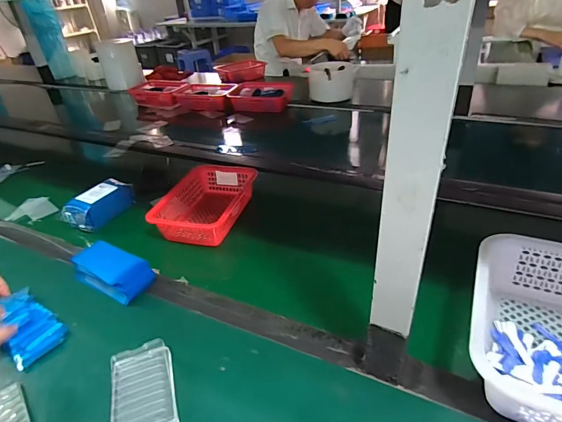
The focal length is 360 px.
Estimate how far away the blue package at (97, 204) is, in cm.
77.2
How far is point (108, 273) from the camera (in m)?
0.576
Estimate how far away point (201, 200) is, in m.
0.727
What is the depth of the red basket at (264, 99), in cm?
137.3
